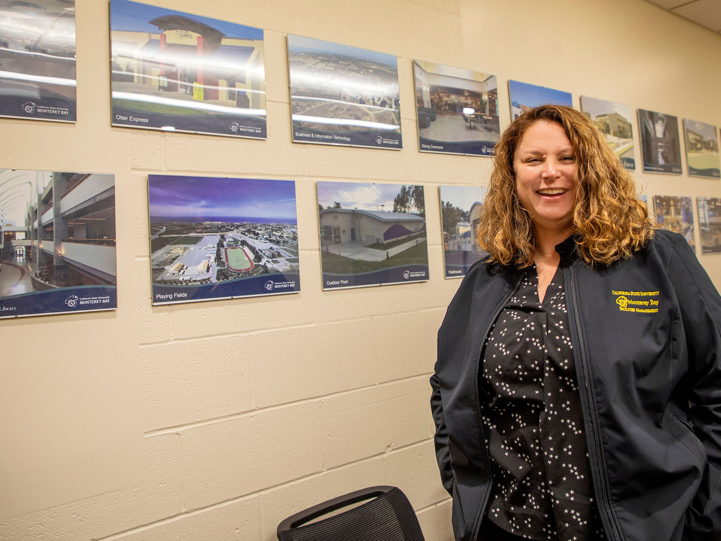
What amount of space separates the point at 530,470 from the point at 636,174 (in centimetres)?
231

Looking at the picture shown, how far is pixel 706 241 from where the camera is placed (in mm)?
3111

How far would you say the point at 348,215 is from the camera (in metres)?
1.82

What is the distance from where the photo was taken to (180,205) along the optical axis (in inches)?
61.3

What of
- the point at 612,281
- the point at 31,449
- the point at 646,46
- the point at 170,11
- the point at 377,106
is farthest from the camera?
the point at 646,46

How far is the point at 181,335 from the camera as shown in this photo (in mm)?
1529

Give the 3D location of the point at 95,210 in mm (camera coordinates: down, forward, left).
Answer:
(-165, 1440, 717)

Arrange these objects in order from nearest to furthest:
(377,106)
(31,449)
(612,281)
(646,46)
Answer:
(612,281)
(31,449)
(377,106)
(646,46)

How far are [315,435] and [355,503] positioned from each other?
282 mm

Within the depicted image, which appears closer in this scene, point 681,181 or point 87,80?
point 87,80

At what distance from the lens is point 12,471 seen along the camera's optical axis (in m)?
1.32

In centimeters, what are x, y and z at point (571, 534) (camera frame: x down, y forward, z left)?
(55, 100, -44)

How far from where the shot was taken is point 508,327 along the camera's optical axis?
1.20 meters

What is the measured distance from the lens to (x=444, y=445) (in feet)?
4.55

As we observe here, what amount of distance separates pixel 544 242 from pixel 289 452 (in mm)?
1046

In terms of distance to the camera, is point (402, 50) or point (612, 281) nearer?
point (612, 281)

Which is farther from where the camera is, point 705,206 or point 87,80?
point 705,206

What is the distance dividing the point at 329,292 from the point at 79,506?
0.92 metres

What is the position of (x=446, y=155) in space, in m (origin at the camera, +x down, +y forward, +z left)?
(-0.49, 2.09, -0.37)

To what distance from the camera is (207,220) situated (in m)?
1.59

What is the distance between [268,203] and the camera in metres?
1.69

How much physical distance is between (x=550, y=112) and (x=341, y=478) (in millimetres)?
1351

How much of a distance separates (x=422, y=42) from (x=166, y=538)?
1974 millimetres
